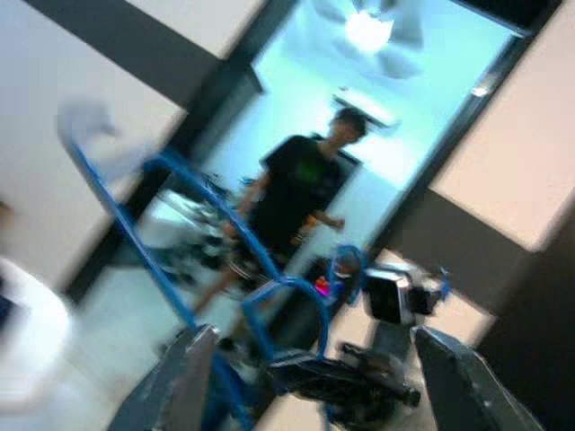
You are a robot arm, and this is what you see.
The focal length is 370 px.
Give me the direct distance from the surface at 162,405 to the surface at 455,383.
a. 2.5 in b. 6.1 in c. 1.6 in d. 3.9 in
a. 2.5 in
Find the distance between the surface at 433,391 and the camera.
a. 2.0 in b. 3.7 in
b. 3.7 in
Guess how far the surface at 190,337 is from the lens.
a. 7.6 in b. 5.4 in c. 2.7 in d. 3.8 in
d. 3.8 in
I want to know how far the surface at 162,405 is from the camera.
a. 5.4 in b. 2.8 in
b. 2.8 in
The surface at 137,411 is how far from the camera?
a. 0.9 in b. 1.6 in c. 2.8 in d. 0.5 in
c. 2.8 in
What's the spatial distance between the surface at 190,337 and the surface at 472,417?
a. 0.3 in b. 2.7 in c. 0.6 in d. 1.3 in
b. 2.7 in
